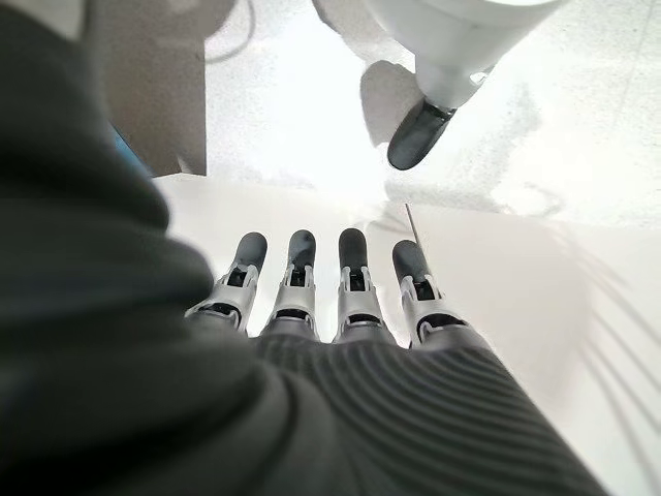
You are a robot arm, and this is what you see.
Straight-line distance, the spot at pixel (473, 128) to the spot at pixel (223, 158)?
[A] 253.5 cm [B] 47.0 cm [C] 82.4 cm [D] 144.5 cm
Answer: [B]
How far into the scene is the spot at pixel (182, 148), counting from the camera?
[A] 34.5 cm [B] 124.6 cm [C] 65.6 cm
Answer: [C]
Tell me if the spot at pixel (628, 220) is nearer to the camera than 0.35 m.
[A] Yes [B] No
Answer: [B]
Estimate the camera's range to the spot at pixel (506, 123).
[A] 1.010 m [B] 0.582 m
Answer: [B]
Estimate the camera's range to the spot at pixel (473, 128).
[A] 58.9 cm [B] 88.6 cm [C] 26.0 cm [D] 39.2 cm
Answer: [A]
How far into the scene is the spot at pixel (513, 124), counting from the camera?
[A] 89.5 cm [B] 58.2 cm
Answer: [B]
